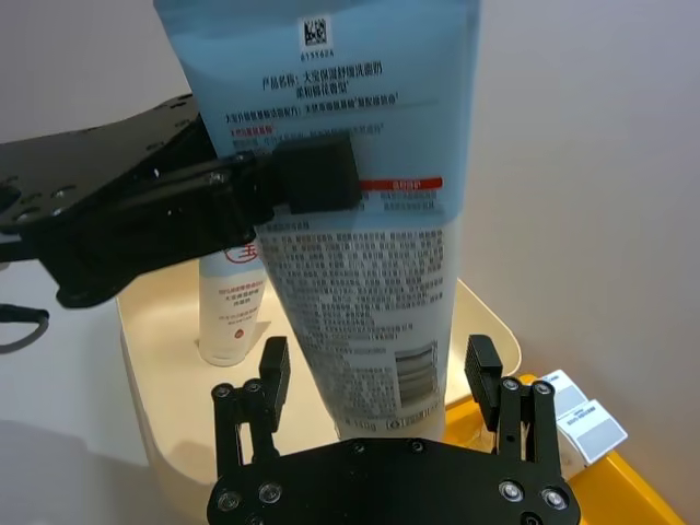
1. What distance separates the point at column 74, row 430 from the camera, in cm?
33.2
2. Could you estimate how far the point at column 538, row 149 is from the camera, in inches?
15.7
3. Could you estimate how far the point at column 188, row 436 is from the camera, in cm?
35.1
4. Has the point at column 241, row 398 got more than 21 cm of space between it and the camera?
No.
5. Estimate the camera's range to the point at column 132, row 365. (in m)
0.300
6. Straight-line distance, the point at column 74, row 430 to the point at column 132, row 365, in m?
0.091
